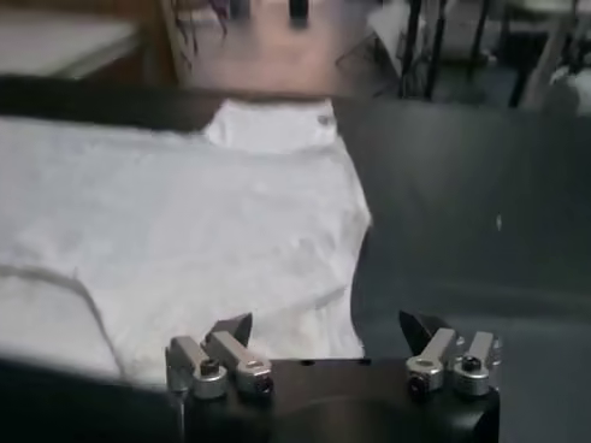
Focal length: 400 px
Input: Is the distance from the camera to the spot at (184, 324) smaller than the distance from the camera to the spot at (382, 71)?
Output: Yes
Input: Okay, the spot at (117, 362) versus the spot at (515, 188): which one's closer to the camera? Reply in plain English.
Output: Should be the spot at (117, 362).
Input: Checking: how far is the spot at (382, 71) from the spot at (524, 211) (mm)? Roughly is fine. Reply in plain English.
Output: The distance is about 3083 millimeters.
Input: Which one is farther, camera-wise: the spot at (545, 420) or the spot at (527, 185)? Reply in plain English.
Output: The spot at (527, 185) is further away.
Input: Estimate the distance between the camera and the spot at (524, 211). Report lengths in mm. Roughly is fine. Reply in plain English.
Output: Estimated at 431 millimeters.
Input: What distance separates the spot at (117, 362) from the spot at (545, 420) (mm)? Roughly is fine. Reply in plain English.
Output: Approximately 306 millimeters.
Input: How distant is the spot at (515, 188) from the spot at (184, 324) (mm)? Roughly is fine. Reply in plain English.
Output: Approximately 402 millimeters.
